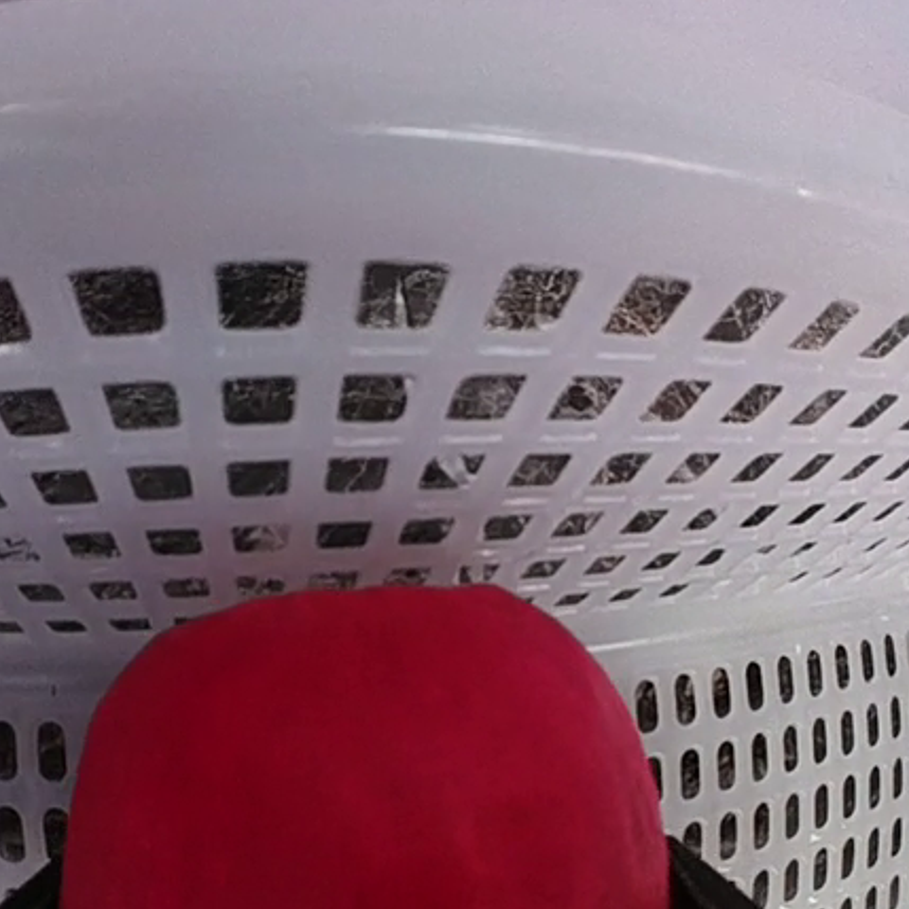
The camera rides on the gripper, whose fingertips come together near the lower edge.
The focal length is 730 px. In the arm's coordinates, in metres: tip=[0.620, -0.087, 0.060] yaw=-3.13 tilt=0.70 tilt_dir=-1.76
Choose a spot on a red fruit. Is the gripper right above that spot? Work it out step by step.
Red fruit: pixel (369, 799)
Where the gripper would land: (372, 890)
Gap right in the picture ≈ -0.006 m
Gap up in the picture ≈ 0.019 m
Picture right, in the arm's axes = (cos(yaw), sin(yaw)) = (cos(-3.13), sin(-3.13)) = (-1.000, -0.012)
Picture up, in the arm's axes = (-sin(yaw), cos(yaw)) = (0.012, -1.000)
Move = gap right × picture right + gap up × picture up = -0.006 × (-1.000, -0.012) + 0.019 × (0.012, -1.000) = (0.006, -0.019) m
Target = tip + move = (0.620, -0.087) + (0.006, -0.019) = (0.626, -0.106) m
Length of the move = √(0.006² + (-0.019)²) = 0.01992 m
Lined up (within 0.02 m)? 0.01992 < 0.02, so yes
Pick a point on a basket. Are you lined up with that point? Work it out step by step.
Basket: pixel (126, 321)
Where the gripper would land: (372, 890)
Gap right in the picture ≈ -0.026 m
Gap up in the picture ≈ 0.055 m
Picture right, in the arm's axes = (cos(yaw), sin(yaw)) = (cos(-3.13), sin(-3.13)) = (-1.000, -0.012)
Picture up, in the arm's axes = (-sin(yaw), cos(yaw)) = (0.012, -1.000)
Move = gap right × picture right + gap up × picture up = -0.026 × (-1.000, -0.012) + 0.055 × (0.012, -1.000) = (0.027, -0.055) m
Target = tip + move = (0.620, -0.087) + (0.027, -0.055) = (0.647, -0.142) m
Length of the move = √(0.027² + (-0.055)²) = 0.061 m
Lined up (within 0.02 m)? 0.061 ≥ 0.02, so no
